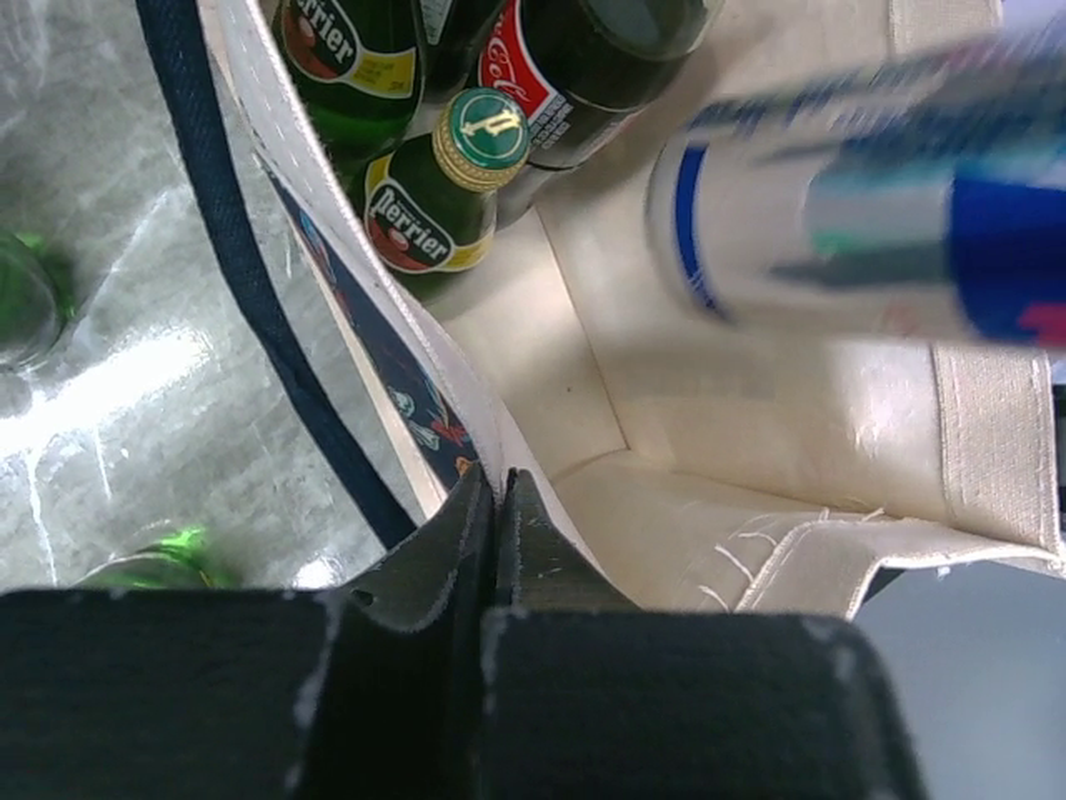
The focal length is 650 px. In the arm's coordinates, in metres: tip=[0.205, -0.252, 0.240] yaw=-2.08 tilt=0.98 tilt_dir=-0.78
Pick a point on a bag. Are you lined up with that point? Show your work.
Bag: at (730, 470)
Going straight down, the gripper lands at: (368, 452)
Gap right in the picture ≈ 0.154 m
Gap up in the picture ≈ -0.005 m
Picture right, in the arm's axes = (cos(yaw), sin(yaw)) = (cos(-2.08), sin(-2.08)) = (-0.487, -0.873)
Picture up, in the arm's axes = (-sin(yaw), cos(yaw)) = (0.873, -0.487)
Move = gap right * picture right + gap up * picture up = 0.154 * (-0.487, -0.873) + (-0.005) * (0.873, -0.487) = (-0.079, -0.132) m
Goal = tip + move = (0.205, -0.252) + (-0.079, -0.132) = (0.126, -0.384) m
Distance to move = sqrt((-0.079)^2 + (-0.132)^2) = 0.154 m
Lined up (within 0.02 m)? 0.154 >= 0.02, so no
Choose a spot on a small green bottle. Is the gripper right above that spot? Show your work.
Small green bottle: at (175, 562)
Going straight down, the gripper lands at: (368, 452)
Gap right in the picture ≈ -0.092 m
Gap up in the picture ≈ -0.051 m
Picture right, in the arm's axes = (cos(yaw), sin(yaw)) = (cos(-2.08), sin(-2.08)) = (-0.487, -0.873)
Picture up, in the arm's axes = (-sin(yaw), cos(yaw)) = (0.873, -0.487)
Move = gap right * picture right + gap up * picture up = -0.092 * (-0.487, -0.873) + (-0.051) * (0.873, -0.487) = (0.000, 0.105) m
Goal = tip + move = (0.205, -0.252) + (0.000, 0.105) = (0.205, -0.147) m
Distance to move = sqrt(0.000^2 + 0.105^2) = 0.105 m
Lined up (within 0.02 m)? 0.105 >= 0.02, so no
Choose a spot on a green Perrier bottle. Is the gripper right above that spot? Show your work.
Green Perrier bottle: at (353, 54)
Going straight down, the gripper lands at: (368, 452)
Gap right in the picture ≈ -0.026 m
Gap up in the picture ≈ 0.151 m
Picture right, in the arm's axes = (cos(yaw), sin(yaw)) = (cos(-2.08), sin(-2.08)) = (-0.487, -0.873)
Picture up, in the arm's axes = (-sin(yaw), cos(yaw)) = (0.873, -0.487)
Move = gap right * picture right + gap up * picture up = -0.026 * (-0.487, -0.873) + 0.151 * (0.873, -0.487) = (0.144, -0.051) m
Goal = tip + move = (0.205, -0.252) + (0.144, -0.051) = (0.349, -0.303) m
Distance to move = sqrt(0.144^2 + (-0.051)^2) = 0.153 m
Lined up (within 0.02 m)? 0.153 >= 0.02, so no
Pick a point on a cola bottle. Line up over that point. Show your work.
Cola bottle: at (583, 62)
Going straight down, the gripper lands at: (368, 452)
Gap right in the picture ≈ 0.037 m
Gap up in the picture ≈ 0.127 m
Picture right, in the arm's axes = (cos(yaw), sin(yaw)) = (cos(-2.08), sin(-2.08)) = (-0.487, -0.873)
Picture up, in the arm's axes = (-sin(yaw), cos(yaw)) = (0.873, -0.487)
Move = gap right * picture right + gap up * picture up = 0.037 * (-0.487, -0.873) + 0.127 * (0.873, -0.487) = (0.093, -0.094) m
Goal = tip + move = (0.205, -0.252) + (0.093, -0.094) = (0.298, -0.346) m
Distance to move = sqrt(0.093^2 + (-0.094)^2) = 0.132 m
Lined up already (within 0.02 m)? 0.132 >= 0.02, so no
